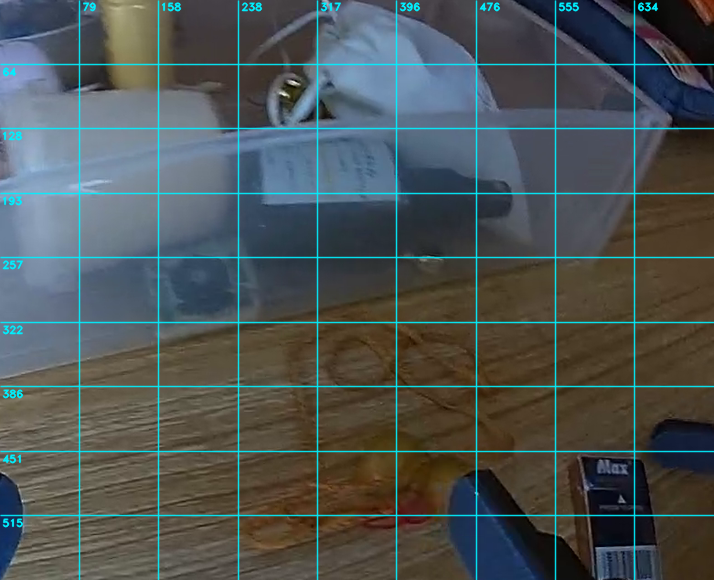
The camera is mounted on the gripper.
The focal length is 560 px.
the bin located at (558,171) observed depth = 18.1 cm
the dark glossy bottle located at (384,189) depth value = 15.6 cm
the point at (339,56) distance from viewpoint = 19.1 cm
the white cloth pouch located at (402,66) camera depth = 18.9 cm
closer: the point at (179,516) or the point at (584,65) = the point at (179,516)
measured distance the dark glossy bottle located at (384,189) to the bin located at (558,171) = 6.8 cm
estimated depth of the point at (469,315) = 20.2 cm
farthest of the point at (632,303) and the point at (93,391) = the point at (632,303)
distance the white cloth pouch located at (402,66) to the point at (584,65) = 8.0 cm
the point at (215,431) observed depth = 15.3 cm
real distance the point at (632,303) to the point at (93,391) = 21.3 cm
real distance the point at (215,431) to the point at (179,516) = 2.8 cm
